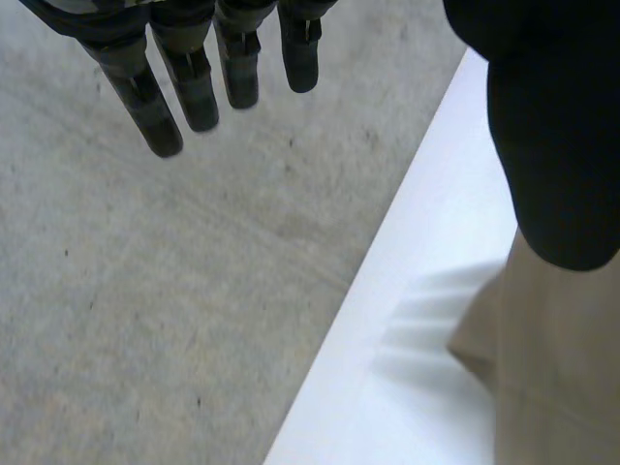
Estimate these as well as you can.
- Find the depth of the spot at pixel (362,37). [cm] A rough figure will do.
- Roughly 60 centimetres
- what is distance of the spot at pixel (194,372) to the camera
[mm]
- Roughly 441 millimetres
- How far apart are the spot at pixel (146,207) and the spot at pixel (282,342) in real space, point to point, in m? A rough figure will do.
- Roughly 0.24 metres
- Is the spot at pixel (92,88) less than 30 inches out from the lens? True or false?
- True
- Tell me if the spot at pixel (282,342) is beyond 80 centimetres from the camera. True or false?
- False
